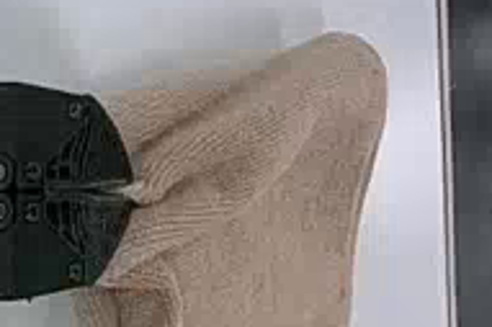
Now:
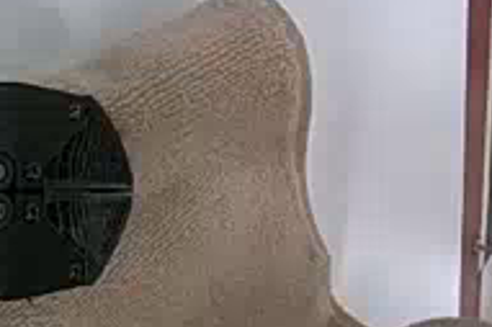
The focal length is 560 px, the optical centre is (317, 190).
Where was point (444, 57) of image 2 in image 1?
[426, 172]
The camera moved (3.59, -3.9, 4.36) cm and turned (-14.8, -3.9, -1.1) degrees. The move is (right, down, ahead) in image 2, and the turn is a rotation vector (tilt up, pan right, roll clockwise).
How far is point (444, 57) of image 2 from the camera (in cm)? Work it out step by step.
Same point in image 1: (426, 172)
Lens distortion: small
With the camera's turn undone = (426, 172) rotated by (14.8, 3.9, 1.1) degrees = (474, 24)
Disparity in y = 24 − 57 = -33 px
Pixels from centre = 24 − 190 = -166 px
Depth = (focal length × move down − pixels from centre × move ahead) / disparity = (560 × (-3.9) − (-166) × 4.36) / (-33) = (-2184 − (-723.76)) / (-33) = -1460.24 / (-33) = 44.2 cm
